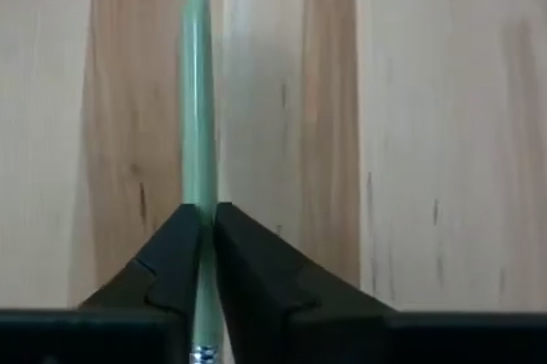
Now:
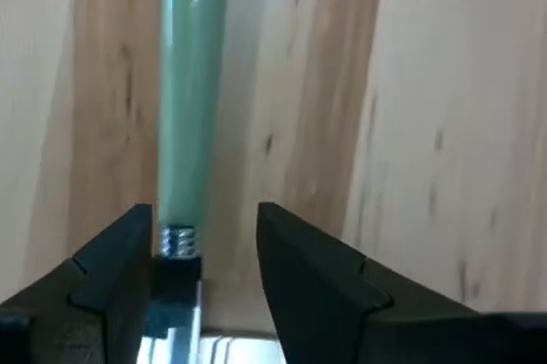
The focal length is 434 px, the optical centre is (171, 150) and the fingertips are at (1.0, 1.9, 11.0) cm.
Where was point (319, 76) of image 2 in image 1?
[315, 164]
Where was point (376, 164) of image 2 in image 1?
[381, 239]
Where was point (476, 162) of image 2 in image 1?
[474, 227]
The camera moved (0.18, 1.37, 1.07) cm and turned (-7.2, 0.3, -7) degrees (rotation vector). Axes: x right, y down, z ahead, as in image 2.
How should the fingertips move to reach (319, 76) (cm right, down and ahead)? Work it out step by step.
Same point in image 1: (315, 164)
Lens distortion: small
Corrected for the turn = (315, 164) rotated by (7.2, -0.3, 7) degrees = (313, 127)
Disparity in y = 127 - 76 = 51 px
Pixels from centre = 127 - 150 = -23 px
Depth = (focal length * move down - pixels from centre * move ahead) / disparity = (434 * 1.37 - (-23) * 1.07) / 51 = (594.58 - (-24.61)) / 51 = 619.19 / 51 = 12.1 cm
Right of the camera = (x - centre x) * depth / focal length = (319 - 171) * 12.1 / 434 = 4.1 cm
Down from the camera = (y - centre y) * depth / focal length = (76 - 150) * 12.1 / 434 = -2.1 cm
Offset = (right, down, depth) - fingertips = (4.1, -2.1, 12.1) - (1.0, 1.9, 11.0) = (3.1, -4.0, 1.1) cm
Between the fingers? no
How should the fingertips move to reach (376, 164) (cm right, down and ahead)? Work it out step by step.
Same point in image 1: (381, 239)
Lens distortion: small
Corrected for the turn = (381, 239) rotated by (7.2, -0.3, 7) degrees = (365, 207)
Disparity in y = 207 - 164 = 43 px
Pixels from centre = 207 - 150 = 57 px
Depth = (focal length * move down - pixels from centre * move ahead) / disparity = (434 * 1.37 - 57 * 1.07) / 43 = (594.58 - 60.99) / 43 = 533.59 / 43 = 12.4 cm
Right of the camera = (x - centre x) * depth / focal length = (376 - 171) * 12.4 / 434 = 5.9 cm
Down from the camera = (y - centre y) * depth / focal length = (164 - 150) * 12.4 / 434 = 0.4 cm
Offset = (right, down, depth) - fingertips = (5.9, 0.4, 12.4) - (1.0, 1.9, 11.0) = (4.9, -1.5, 1.4) cm
Between the fingers? no
